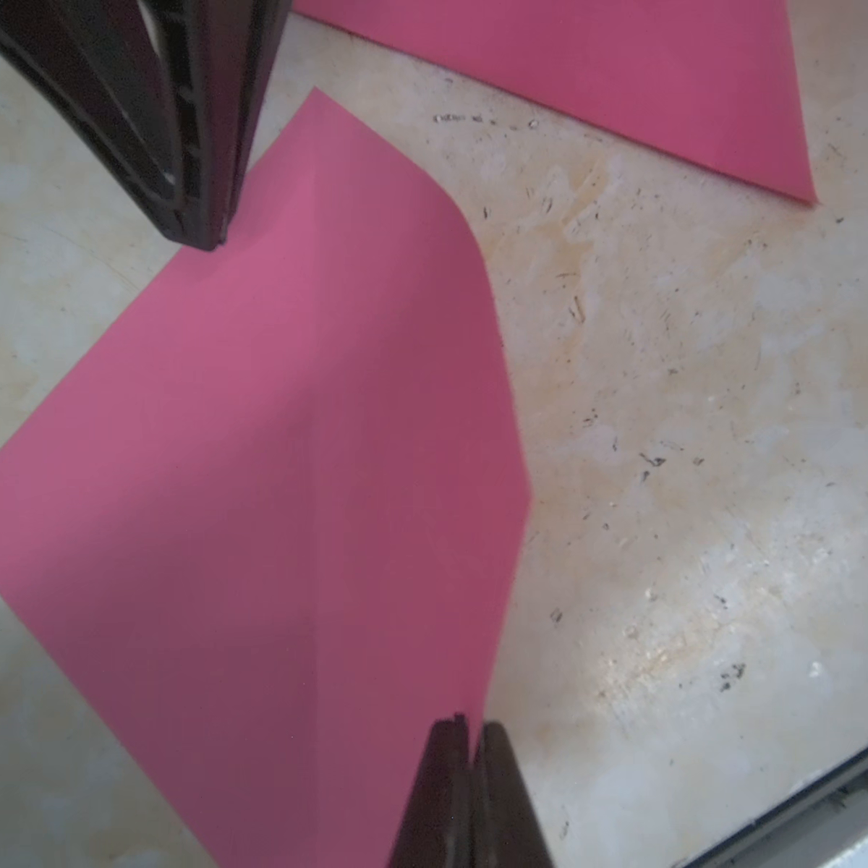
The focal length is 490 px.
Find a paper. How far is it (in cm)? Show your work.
Position in the image: (245, 516)
Opposite edges: (119, 739), (494, 311)
Span in pixels = √((494 - 119)² + (739 - 311)²) = 569 px
Physical span ≈ 16.7 cm
Distance from the camera = focal length · physical span / span in pixels = 490 · 16.7 / 569 = 14.4 cm
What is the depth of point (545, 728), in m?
0.141
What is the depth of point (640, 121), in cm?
15.2
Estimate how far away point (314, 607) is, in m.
0.146
